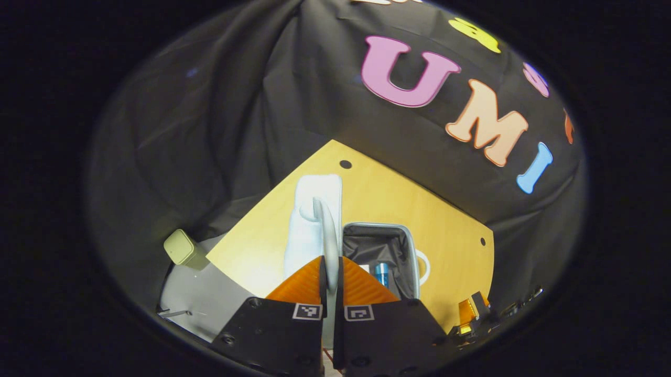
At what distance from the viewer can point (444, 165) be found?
0.588 metres

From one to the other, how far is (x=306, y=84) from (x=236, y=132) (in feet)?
1.368

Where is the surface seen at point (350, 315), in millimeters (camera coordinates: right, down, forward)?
(7, 68, 61)

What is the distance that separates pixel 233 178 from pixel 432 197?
1053 mm

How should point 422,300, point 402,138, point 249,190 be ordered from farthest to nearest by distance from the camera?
1. point 249,190
2. point 402,138
3. point 422,300

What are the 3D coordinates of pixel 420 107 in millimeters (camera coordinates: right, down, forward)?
(295, -339, 464)

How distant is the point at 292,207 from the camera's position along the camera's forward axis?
1.647 feet

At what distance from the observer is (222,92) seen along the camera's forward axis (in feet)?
1.457

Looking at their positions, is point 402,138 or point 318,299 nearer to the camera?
point 318,299

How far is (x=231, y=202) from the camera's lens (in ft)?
3.023

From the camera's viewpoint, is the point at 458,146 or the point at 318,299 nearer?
the point at 318,299

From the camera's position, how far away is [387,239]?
1.580 ft

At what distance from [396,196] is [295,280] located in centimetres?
61.0

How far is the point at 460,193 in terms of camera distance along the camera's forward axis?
24.97 inches

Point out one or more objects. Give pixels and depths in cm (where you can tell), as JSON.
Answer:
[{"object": "yellow table", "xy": [451, 231], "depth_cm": 58.3}, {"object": "blue skin care tube", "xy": [382, 273], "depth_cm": 39.6}, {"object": "white lid", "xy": [309, 219]}, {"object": "suitcase", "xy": [411, 254], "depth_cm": 41.5}]

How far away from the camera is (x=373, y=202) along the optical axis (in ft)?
1.951

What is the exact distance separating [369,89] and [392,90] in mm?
86

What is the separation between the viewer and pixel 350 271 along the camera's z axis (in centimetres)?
11.5
